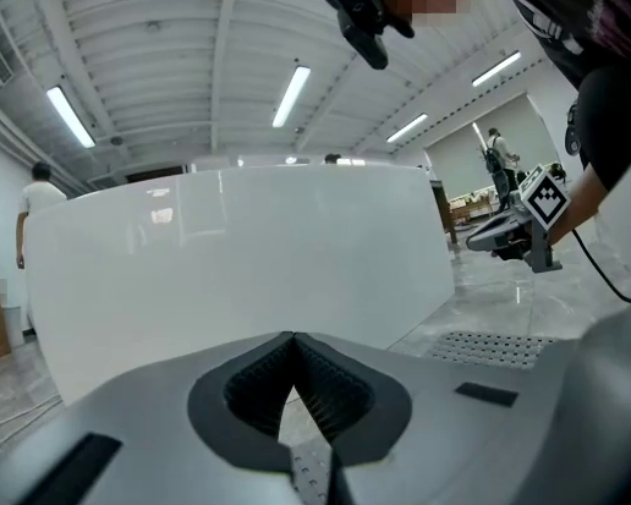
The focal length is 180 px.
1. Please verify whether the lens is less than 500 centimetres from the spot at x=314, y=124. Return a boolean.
true
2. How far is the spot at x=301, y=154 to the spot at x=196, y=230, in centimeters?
410.6 centimetres
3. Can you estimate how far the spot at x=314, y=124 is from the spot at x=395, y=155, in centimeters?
312.0 centimetres
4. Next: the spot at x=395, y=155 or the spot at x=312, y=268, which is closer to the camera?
the spot at x=312, y=268
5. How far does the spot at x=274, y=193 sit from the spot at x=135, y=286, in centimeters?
35.1 centimetres
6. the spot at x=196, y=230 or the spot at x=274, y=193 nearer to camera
the spot at x=196, y=230
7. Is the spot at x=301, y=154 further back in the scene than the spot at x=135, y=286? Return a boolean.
true
